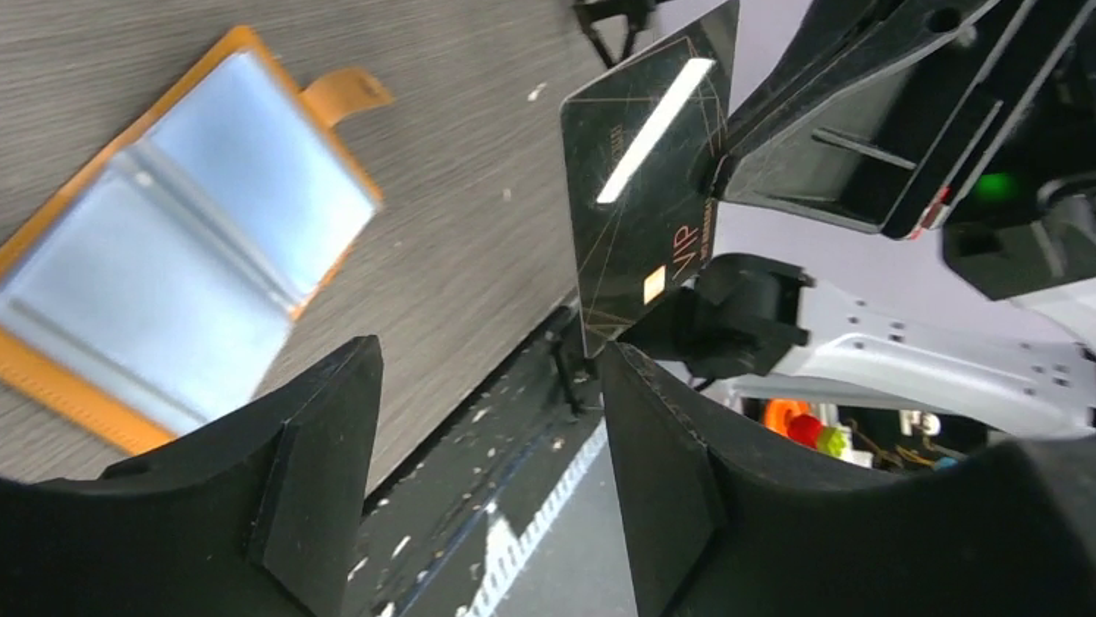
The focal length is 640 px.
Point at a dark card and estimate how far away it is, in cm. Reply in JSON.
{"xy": [644, 115], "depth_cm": 13.7}
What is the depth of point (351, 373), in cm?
11.6
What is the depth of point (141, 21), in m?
0.24
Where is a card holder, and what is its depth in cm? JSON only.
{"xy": [126, 312], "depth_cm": 21.9}
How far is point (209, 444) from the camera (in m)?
0.08
